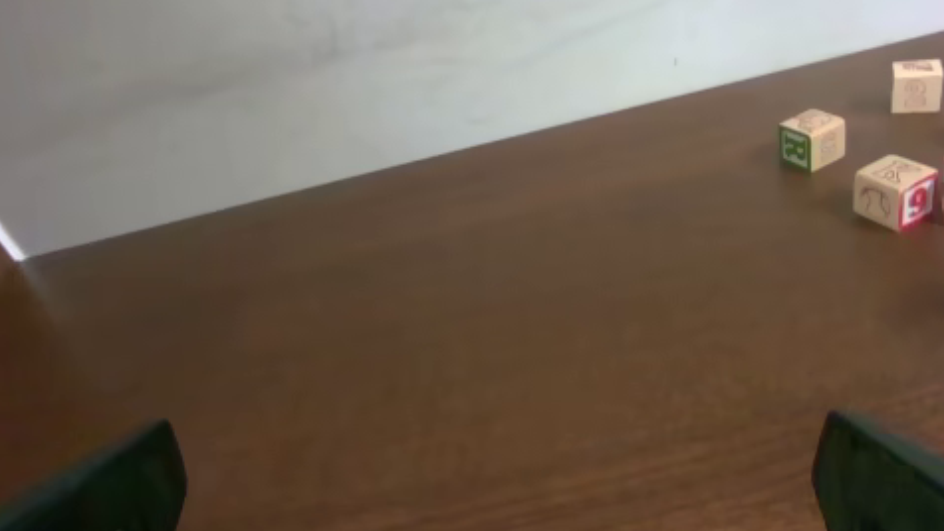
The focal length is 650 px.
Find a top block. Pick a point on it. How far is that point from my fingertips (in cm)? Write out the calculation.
Where the fingertips would meet: pixel (497, 449), depth ~ 9.5 cm
Top block: pixel (919, 74), depth ~ 46.3 cm
Ahead = object depth - fingertip depth = 46.3 - 9.5 = 36.8 cm
Right of the fingertips ~ 30.2 cm
Down from the fingertips ~ -14.1 cm
Straight-line distance = sqrt(ahead**2 + right**2 + down**2) = sqrt(36.8**2 + 30.2**2 + (-14.1)**2) = 49.6 cm
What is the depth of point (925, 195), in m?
0.367
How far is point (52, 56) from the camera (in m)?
0.581
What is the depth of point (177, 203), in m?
0.664
